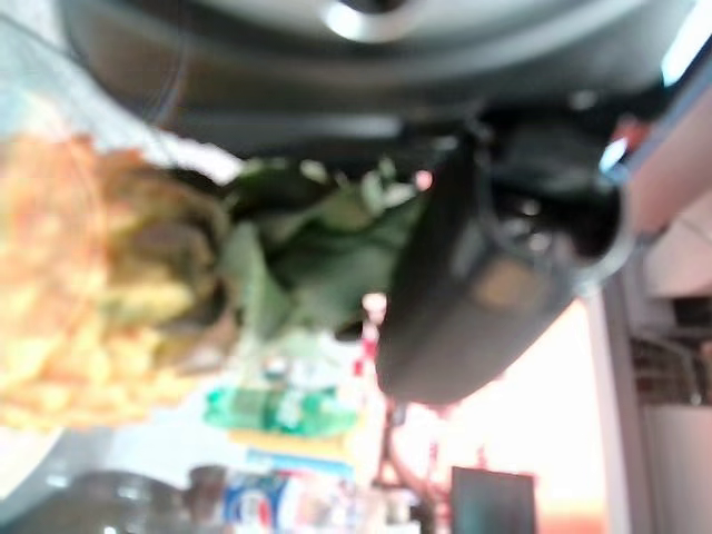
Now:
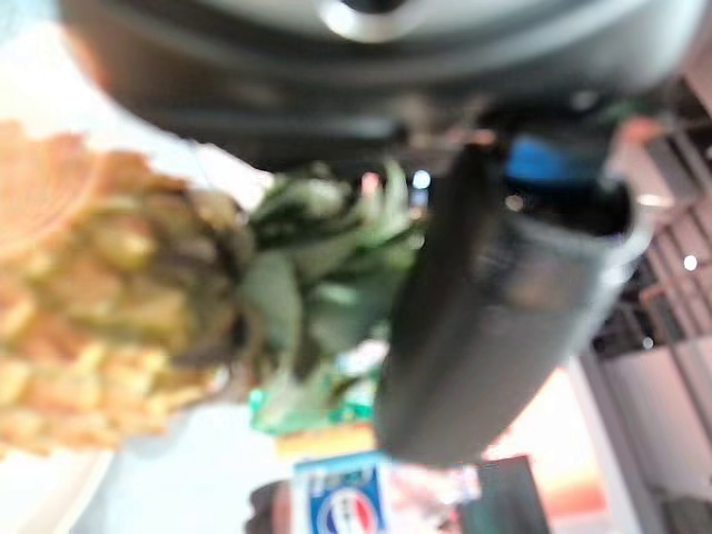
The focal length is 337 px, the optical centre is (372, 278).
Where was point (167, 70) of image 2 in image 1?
on the gripper
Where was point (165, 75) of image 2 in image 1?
on the gripper
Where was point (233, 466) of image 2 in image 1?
[184, 441]
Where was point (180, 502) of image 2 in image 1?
[126, 465]
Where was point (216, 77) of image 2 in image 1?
on the gripper
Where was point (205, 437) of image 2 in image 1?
[161, 416]
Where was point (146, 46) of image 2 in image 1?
on the gripper
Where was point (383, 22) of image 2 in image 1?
on the gripper
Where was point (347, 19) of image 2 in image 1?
on the gripper
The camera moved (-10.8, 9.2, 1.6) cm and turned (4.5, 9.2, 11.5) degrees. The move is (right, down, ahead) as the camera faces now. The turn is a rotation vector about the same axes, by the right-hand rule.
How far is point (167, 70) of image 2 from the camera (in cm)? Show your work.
Match in image 1: it moves with the camera, so can't triangulate
Estimated depth ≈ 4.2 cm
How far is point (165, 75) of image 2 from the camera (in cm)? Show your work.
Match in image 1: it moves with the camera, so can't triangulate
Estimated depth ≈ 4.3 cm
